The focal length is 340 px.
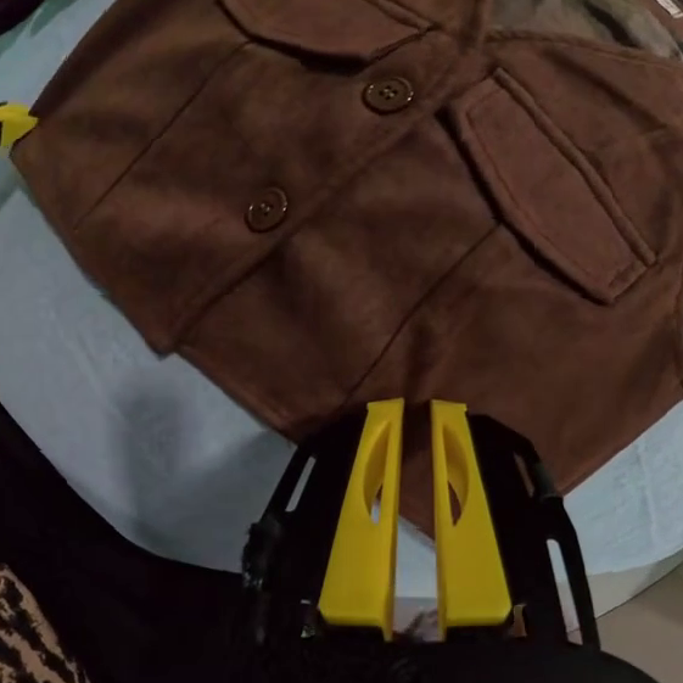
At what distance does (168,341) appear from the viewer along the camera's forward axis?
0.173m

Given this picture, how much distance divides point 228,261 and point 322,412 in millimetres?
85

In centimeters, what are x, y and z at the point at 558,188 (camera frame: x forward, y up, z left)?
(13.2, 7.7, -9.4)

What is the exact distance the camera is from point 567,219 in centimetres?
13.3

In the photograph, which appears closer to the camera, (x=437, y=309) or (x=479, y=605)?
(x=479, y=605)

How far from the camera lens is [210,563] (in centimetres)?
22.8

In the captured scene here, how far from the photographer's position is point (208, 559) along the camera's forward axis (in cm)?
22.6

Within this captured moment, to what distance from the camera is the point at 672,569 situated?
999 mm

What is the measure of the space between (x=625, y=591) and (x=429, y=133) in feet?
7.284

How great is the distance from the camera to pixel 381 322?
0.157m

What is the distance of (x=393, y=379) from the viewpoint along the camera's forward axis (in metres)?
0.161

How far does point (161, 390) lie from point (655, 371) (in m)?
0.281

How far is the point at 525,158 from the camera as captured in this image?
0.435ft

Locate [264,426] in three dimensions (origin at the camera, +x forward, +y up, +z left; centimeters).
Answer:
(18.5, -4.5, 4.4)

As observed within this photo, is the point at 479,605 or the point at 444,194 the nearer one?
the point at 479,605

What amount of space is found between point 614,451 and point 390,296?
0.151 m

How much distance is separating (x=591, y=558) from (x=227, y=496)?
0.881ft

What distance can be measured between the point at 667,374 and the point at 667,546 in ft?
0.576

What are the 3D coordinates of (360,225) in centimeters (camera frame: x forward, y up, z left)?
(15.1, 5.2, -0.7)

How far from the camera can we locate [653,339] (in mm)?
130
